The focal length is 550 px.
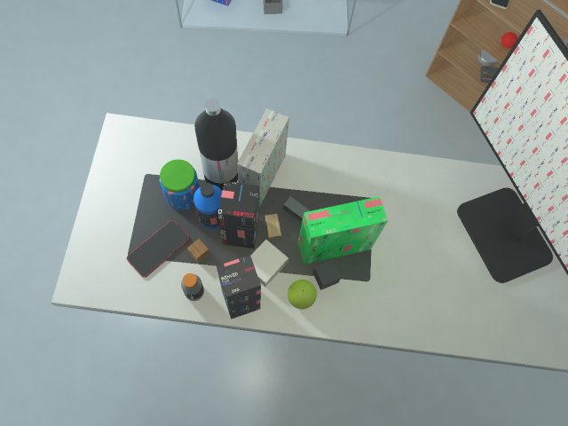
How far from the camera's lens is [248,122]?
8.228 feet

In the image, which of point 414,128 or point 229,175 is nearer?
point 229,175

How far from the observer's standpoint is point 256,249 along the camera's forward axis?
1284 mm

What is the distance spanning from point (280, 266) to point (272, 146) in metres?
0.276

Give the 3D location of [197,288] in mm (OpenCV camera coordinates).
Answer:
(-189, 166, 1204)

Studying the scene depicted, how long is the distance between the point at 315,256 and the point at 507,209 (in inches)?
20.31

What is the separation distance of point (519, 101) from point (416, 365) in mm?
1290

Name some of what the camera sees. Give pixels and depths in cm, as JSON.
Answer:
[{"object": "jar", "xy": [179, 184], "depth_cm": 125.4}, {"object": "block", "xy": [272, 226], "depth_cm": 132.6}, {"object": "box", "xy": [341, 230], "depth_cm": 114.8}]

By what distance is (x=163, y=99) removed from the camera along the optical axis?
2533 mm

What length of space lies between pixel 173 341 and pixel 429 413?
100.7cm

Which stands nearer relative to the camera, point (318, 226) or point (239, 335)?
point (318, 226)

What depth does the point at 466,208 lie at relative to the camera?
1.381 metres

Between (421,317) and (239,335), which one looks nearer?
(421,317)

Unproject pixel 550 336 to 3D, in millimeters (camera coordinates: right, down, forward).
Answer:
(622, 289, 1275)

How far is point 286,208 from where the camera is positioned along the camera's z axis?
4.424 ft

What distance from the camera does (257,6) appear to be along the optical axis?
2748 mm

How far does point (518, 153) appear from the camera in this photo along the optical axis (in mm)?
1197

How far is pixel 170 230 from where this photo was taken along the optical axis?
4.341 feet
